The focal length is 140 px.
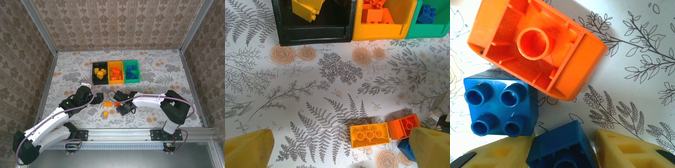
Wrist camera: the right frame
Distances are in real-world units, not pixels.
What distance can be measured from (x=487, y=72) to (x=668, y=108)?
0.367 ft

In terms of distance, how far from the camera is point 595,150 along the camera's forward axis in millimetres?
94

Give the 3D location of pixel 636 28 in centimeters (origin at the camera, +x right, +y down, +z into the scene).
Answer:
(3.9, -3.0, 7.3)

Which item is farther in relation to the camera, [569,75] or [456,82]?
[456,82]

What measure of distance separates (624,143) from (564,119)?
0.038 meters

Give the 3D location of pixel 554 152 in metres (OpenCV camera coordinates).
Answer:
(-0.005, 0.034, 0.068)

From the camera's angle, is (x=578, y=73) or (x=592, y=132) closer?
(x=578, y=73)

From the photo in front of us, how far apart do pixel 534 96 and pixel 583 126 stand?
0.128 ft

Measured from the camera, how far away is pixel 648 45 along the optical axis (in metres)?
0.076

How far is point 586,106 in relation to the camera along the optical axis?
0.286 feet

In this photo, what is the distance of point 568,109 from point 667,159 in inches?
2.10

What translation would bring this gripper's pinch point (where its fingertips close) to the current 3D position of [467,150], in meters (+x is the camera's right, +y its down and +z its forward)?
(-0.072, 0.013, 0.006)

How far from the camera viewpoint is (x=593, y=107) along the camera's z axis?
3.44 inches

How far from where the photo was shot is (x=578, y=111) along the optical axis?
88 mm

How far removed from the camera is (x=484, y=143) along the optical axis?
3.84 inches

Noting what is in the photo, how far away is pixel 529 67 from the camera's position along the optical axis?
0.235 feet

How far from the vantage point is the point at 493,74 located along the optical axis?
7.3 centimetres

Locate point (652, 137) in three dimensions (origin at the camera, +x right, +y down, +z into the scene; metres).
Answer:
(0.061, 0.037, 0.093)

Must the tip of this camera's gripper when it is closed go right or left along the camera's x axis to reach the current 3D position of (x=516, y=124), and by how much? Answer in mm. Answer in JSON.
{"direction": "left", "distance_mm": 23}

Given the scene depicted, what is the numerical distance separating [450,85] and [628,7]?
0.114 metres

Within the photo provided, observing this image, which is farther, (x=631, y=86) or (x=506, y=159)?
(x=631, y=86)

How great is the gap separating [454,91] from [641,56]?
11.6cm

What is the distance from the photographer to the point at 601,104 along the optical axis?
87mm

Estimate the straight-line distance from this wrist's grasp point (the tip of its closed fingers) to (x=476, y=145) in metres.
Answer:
0.065
